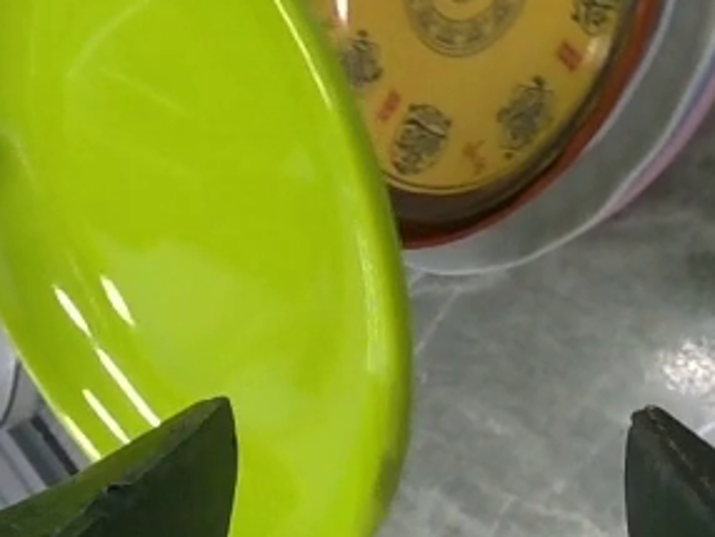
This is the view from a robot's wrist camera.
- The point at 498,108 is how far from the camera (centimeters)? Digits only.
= 28.3
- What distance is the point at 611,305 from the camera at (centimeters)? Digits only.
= 32.4
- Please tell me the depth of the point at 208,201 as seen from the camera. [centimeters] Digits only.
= 19.3
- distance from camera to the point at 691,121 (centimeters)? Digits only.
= 26.7
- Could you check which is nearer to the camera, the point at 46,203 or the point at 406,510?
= point at 46,203
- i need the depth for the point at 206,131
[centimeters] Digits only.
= 18.6
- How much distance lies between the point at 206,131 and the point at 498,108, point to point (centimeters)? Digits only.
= 12.1
